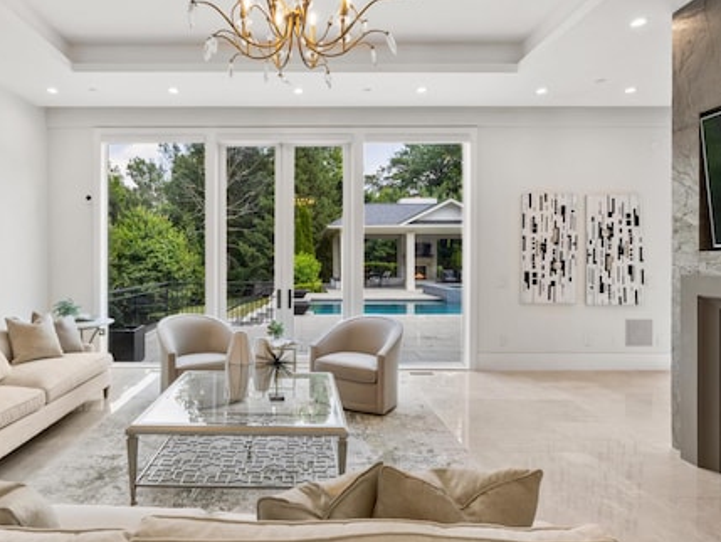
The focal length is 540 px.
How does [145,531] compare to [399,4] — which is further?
[399,4]

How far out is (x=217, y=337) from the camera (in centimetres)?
488

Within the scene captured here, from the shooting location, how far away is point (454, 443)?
12.8ft

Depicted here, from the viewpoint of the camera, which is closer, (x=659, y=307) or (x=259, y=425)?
(x=259, y=425)

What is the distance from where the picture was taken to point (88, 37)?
4.58 meters

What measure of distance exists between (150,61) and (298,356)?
3.55 meters

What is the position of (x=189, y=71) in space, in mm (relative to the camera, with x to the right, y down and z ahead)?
(-1577, -1823, 4807)

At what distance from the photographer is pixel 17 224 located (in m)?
5.29

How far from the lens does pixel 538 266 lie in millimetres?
6510

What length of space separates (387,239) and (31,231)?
400 cm

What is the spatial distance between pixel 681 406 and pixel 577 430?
737mm

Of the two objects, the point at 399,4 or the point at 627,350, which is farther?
the point at 627,350

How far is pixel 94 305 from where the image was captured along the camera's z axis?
5.97m

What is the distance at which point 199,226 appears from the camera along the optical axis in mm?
6156

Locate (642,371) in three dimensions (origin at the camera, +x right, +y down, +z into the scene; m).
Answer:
(3.20, 1.15, 6.57)

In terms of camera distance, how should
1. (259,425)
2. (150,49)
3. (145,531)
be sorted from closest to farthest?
(145,531), (259,425), (150,49)

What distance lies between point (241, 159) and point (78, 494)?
168 inches

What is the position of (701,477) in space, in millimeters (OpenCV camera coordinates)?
(2051, 1253, 3519)

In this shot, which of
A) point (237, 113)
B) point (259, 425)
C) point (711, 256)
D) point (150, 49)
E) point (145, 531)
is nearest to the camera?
point (145, 531)

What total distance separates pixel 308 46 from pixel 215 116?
324 centimetres

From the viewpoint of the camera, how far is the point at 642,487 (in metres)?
3.31

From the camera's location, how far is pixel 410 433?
4.09 meters

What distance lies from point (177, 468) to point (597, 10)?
4131 mm
